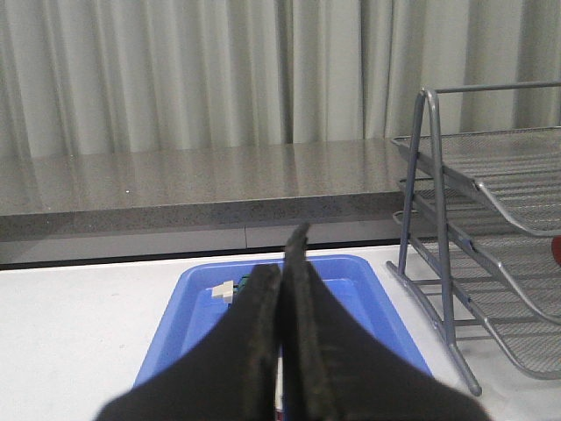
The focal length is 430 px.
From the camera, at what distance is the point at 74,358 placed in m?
0.48

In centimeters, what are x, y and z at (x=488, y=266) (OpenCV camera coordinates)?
(17.8, 6.4, 37.1)

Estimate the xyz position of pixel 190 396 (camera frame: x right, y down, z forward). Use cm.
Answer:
(-1.3, 3.0, 6.2)

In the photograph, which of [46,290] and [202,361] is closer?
[202,361]

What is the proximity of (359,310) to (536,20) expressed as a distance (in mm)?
1061

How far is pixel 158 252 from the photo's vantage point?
0.73 metres

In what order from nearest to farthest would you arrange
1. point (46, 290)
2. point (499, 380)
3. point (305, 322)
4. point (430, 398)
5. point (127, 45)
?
point (430, 398), point (305, 322), point (499, 380), point (46, 290), point (127, 45)

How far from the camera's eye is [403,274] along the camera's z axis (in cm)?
58.9

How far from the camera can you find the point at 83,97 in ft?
3.83

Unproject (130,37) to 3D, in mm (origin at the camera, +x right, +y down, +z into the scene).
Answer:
(-395, -402, 1135)

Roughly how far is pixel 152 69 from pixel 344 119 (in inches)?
21.44

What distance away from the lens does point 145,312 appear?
0.56 meters

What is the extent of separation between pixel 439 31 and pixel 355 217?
2.279ft

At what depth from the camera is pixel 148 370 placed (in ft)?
1.32

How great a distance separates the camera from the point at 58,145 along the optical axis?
1218mm

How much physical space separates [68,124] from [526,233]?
1183 mm

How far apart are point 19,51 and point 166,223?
2.500 ft

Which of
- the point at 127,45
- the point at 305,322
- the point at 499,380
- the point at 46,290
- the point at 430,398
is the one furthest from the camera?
the point at 127,45

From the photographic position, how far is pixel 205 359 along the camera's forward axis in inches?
2.86

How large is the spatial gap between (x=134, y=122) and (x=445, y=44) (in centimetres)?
86.5

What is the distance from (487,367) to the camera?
42.9 cm

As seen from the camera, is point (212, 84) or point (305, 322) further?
point (212, 84)

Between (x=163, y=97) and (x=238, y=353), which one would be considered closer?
(x=238, y=353)
